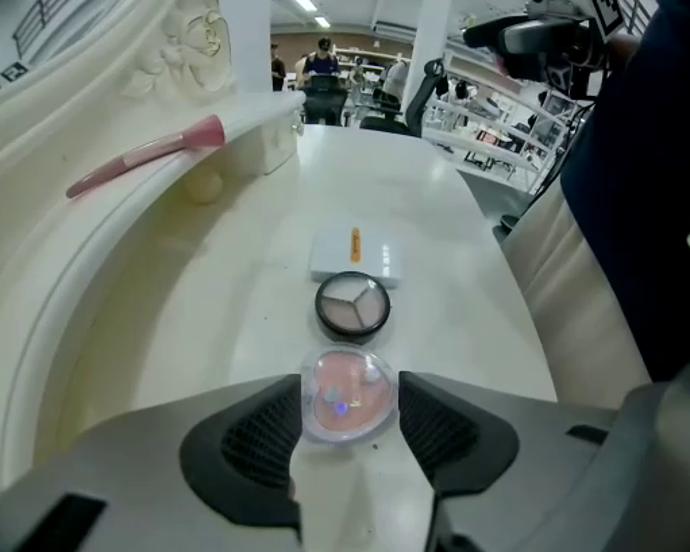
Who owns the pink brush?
The photo can't tell me who owns it.

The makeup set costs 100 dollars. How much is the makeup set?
100 dollars

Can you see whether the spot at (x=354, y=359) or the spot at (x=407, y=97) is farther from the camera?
Of the spot at (x=354, y=359) and the spot at (x=407, y=97), the one with the larger depth is the spot at (x=407, y=97).

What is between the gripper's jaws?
A clear round compact with pink powder

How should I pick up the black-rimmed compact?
Grip it gently by its rim and keep it level so the powder inside doesn't crack.

